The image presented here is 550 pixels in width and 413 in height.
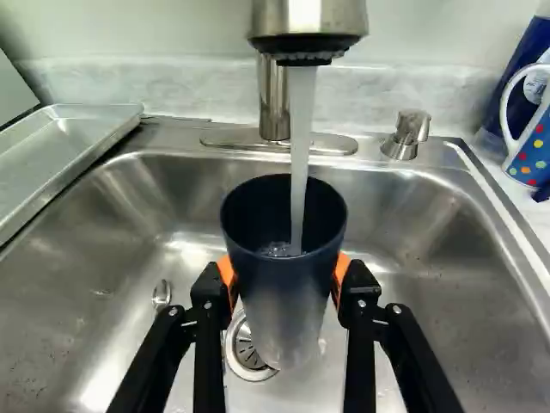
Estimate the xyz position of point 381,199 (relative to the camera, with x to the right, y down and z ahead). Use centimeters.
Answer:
(15.0, -2.4, 31.1)

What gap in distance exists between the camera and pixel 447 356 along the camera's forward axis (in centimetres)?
25.4

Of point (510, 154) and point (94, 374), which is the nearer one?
point (510, 154)

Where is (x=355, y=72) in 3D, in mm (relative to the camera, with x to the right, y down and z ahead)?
(112, -223, 316)

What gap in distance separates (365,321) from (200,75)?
42.6 cm

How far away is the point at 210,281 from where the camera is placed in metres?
0.130

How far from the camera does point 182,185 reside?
13.96 inches

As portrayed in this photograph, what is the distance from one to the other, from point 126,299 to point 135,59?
423 millimetres

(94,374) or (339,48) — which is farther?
(94,374)

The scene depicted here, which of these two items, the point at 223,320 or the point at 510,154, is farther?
the point at 510,154

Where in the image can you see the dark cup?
[284,287]

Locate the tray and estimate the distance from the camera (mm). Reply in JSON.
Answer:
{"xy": [53, 160], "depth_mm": 312}

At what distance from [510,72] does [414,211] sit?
8.66 inches

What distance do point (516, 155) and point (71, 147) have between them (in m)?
0.678

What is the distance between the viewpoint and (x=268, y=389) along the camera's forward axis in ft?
0.984

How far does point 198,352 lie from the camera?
0.316ft

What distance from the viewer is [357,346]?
9.9cm

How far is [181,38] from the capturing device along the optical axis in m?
0.331

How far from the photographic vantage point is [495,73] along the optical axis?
0.972ft
